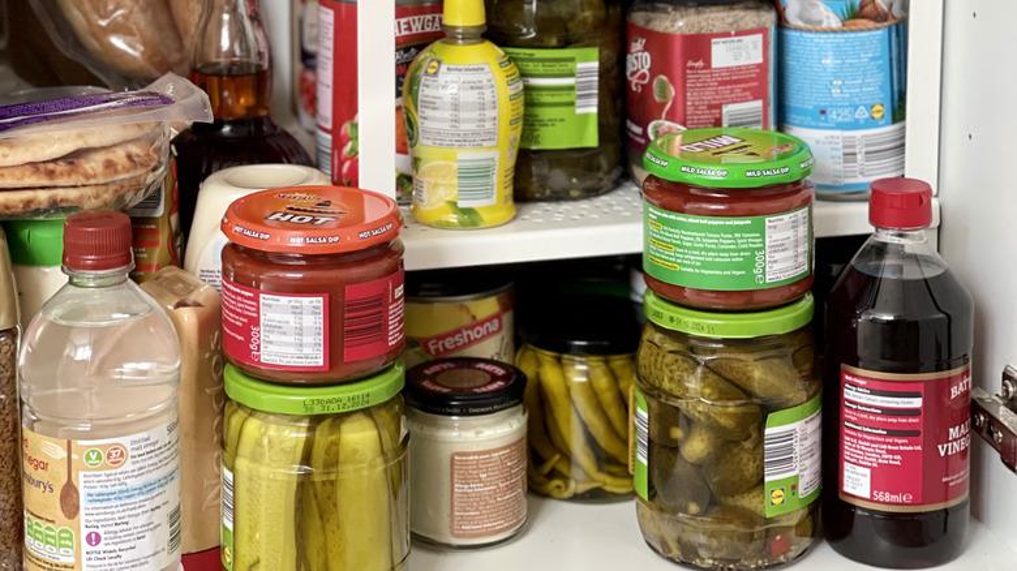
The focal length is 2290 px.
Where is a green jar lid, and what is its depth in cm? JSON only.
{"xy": [313, 394], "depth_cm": 112.2}
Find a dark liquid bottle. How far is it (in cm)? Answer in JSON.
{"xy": [897, 393], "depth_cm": 119.2}
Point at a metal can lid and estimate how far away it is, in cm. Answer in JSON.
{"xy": [312, 219], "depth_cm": 112.2}
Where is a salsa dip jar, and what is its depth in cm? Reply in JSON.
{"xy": [313, 283], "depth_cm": 110.4}
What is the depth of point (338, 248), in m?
1.10
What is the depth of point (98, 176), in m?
1.13
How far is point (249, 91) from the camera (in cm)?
132.4
